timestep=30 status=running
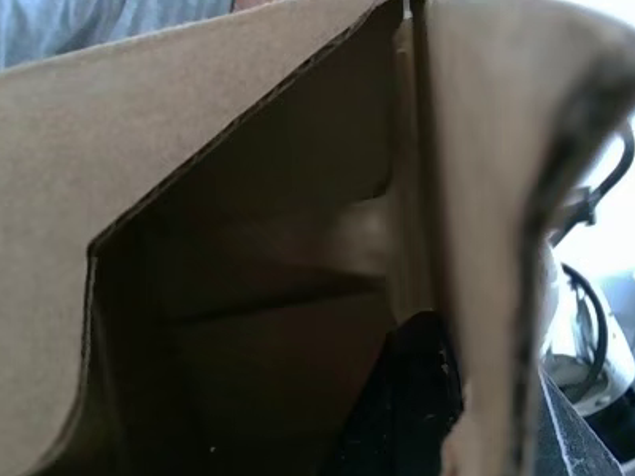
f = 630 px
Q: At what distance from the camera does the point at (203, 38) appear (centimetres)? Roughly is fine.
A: 7 cm
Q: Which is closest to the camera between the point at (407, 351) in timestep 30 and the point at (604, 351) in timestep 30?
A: the point at (407, 351) in timestep 30
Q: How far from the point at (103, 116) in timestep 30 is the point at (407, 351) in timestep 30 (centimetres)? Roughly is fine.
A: 4 cm
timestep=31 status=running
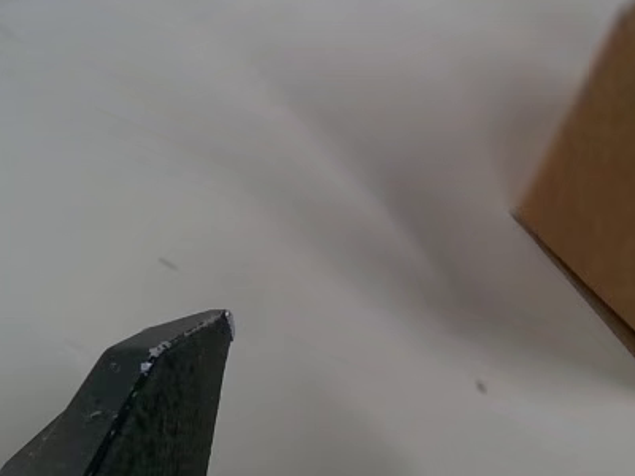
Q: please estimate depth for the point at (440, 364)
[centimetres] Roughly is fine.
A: 15 cm
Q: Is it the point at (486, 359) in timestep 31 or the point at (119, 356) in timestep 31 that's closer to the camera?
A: the point at (119, 356) in timestep 31
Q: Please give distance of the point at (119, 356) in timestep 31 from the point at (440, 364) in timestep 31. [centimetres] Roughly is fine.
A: 9 cm
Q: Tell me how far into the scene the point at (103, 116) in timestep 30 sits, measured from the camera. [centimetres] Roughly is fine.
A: 6 cm
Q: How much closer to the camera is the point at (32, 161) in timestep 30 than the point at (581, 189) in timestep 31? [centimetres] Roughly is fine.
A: 9 cm
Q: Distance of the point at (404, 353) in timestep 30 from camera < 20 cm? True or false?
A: true
